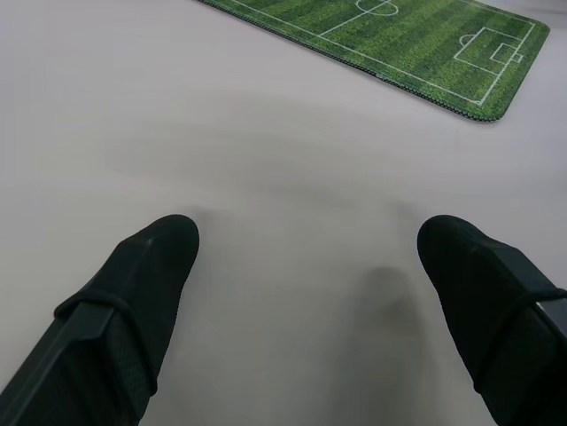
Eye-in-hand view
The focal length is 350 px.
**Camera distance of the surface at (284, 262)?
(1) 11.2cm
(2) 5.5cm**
(1)

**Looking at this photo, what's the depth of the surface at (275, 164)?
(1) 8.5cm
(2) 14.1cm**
(2)

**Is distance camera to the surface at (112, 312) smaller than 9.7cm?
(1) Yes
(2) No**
(1)

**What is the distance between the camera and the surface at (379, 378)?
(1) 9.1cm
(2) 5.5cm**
(1)

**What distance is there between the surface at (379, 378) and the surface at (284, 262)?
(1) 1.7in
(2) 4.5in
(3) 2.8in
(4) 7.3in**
(1)

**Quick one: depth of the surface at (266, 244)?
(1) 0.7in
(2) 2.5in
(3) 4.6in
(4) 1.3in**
(3)

